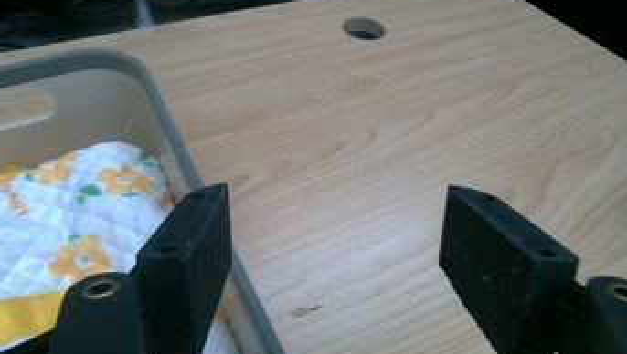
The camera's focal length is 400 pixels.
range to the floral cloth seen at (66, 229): 20.7 cm
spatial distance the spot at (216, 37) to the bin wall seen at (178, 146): 26.4 cm
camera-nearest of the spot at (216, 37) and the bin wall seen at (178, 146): the bin wall seen at (178, 146)
